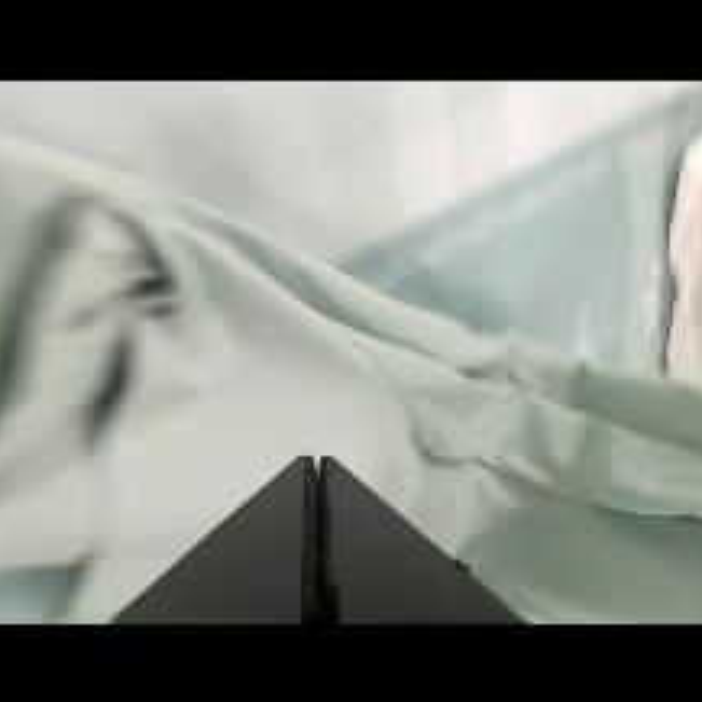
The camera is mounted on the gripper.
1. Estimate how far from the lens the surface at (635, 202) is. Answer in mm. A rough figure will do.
Around 517 millimeters.
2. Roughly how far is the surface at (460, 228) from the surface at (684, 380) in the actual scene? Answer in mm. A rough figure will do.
Around 297 millimeters.
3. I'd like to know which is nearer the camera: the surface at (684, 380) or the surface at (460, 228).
The surface at (460, 228).
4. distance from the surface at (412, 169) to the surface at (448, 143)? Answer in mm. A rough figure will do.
Around 26 millimeters.
